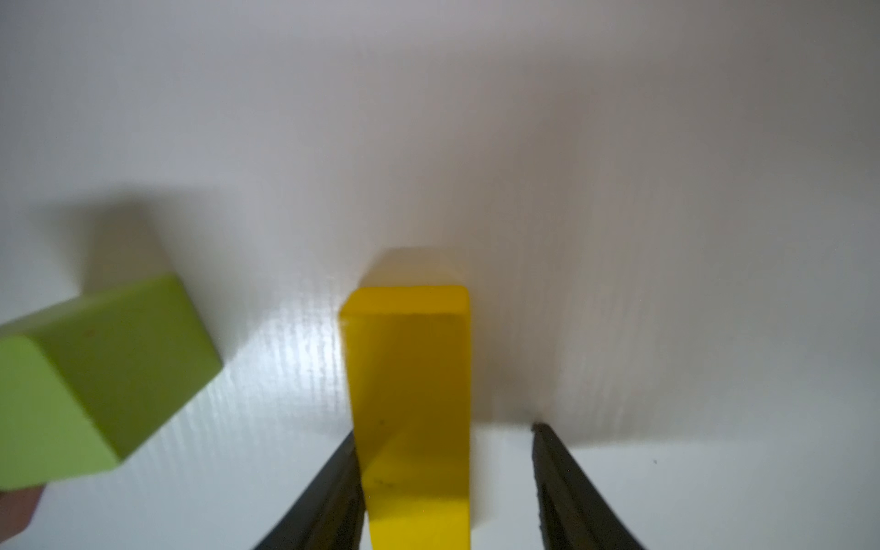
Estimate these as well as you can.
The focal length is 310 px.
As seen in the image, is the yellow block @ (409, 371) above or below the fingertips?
above
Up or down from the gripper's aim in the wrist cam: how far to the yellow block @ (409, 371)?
1.5 inches up
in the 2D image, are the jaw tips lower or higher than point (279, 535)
higher
